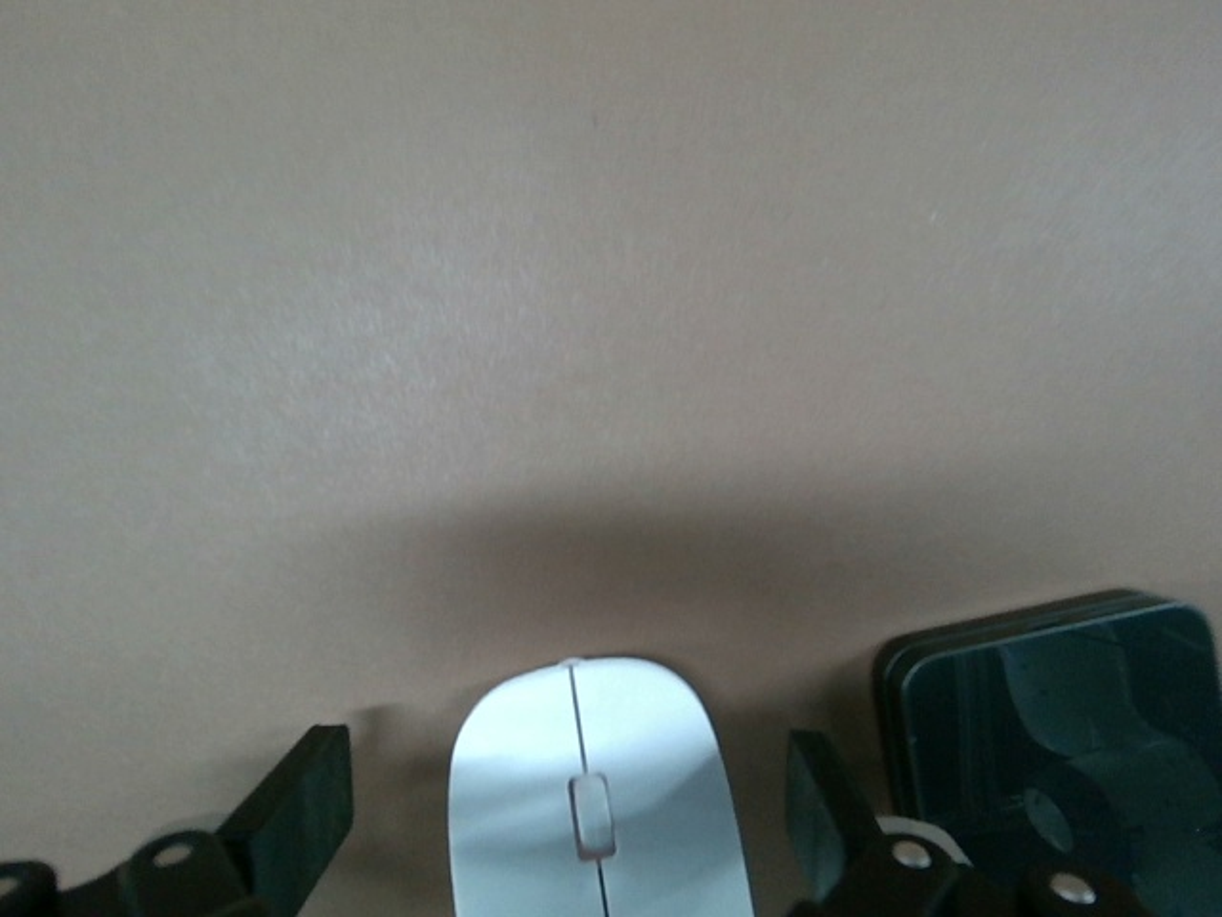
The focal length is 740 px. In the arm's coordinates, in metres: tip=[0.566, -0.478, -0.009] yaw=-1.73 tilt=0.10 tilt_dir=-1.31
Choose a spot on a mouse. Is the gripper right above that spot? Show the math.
Mouse: pixel (594, 805)
Going straight down, the gripper lands at: (570, 746)
Error right in the image: about 0.004 m
Error up in the image: about -0.008 m
Image right, in the arm's axes = (cos(yaw), sin(yaw)) = (cos(-1.73), sin(-1.73)) = (-0.159, -0.987)
Image up, in the arm's axes = (-sin(yaw), cos(yaw)) = (0.987, -0.159)
Move = error right * image right + error up * image up = 0.004 * (-0.159, -0.987) + (-0.008) * (0.987, -0.159) = (-0.009, -0.003) m
Target = tip + move = (0.566, -0.478) + (-0.009, -0.003) = (0.557, -0.481) m
Length of the move = sqrt((-0.009)^2 + (-0.003)^2) = 0.009 m
Lined up (within 0.02 m)? 0.009 < 0.02, so yes
